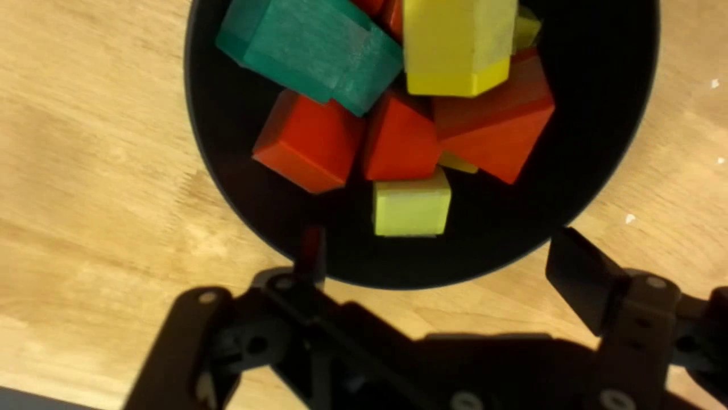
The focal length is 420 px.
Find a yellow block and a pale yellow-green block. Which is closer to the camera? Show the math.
Yellow block: pixel (441, 40), depth ≈ 14.5 cm
Pale yellow-green block: pixel (412, 211), depth ≈ 19.3 cm
Comparison: 14.5 < 19.3
Closer to the camera: yellow block
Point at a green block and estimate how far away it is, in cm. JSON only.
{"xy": [313, 48], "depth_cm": 16.0}
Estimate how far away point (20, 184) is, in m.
0.23
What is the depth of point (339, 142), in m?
0.19
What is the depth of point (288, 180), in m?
0.20
